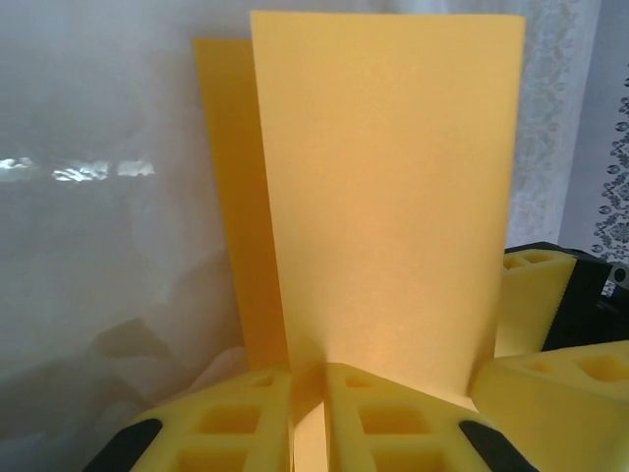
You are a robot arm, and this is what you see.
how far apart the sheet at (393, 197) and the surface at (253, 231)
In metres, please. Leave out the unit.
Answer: 0.033
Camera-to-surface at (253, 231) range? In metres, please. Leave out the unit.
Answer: 0.089
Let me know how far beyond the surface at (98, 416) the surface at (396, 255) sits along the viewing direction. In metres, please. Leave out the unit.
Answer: 0.022
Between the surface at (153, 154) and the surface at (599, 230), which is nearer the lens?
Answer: surface at (153, 154)
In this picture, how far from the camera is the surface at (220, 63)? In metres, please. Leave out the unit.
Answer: 0.075
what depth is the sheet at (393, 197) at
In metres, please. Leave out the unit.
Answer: 0.086
